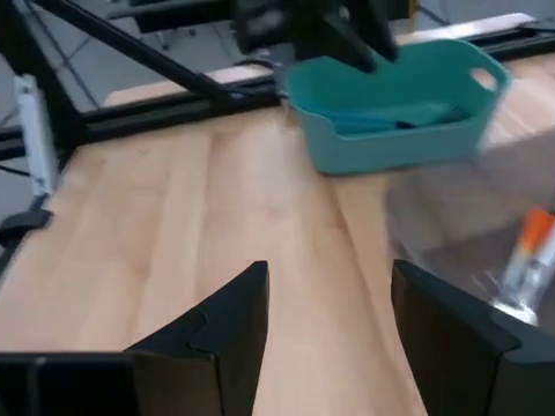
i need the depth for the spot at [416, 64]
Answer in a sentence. The spot at [416, 64] is at a depth of 44.2 cm.
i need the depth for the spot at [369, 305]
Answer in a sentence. The spot at [369, 305] is at a depth of 27.9 cm.
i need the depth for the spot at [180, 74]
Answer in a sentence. The spot at [180, 74] is at a depth of 50.6 cm.
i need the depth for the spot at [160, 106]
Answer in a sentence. The spot at [160, 106] is at a depth of 57.0 cm.
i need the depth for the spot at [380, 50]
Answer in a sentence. The spot at [380, 50] is at a depth of 32.1 cm.
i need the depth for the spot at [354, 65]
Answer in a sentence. The spot at [354, 65] is at a depth of 31.6 cm.
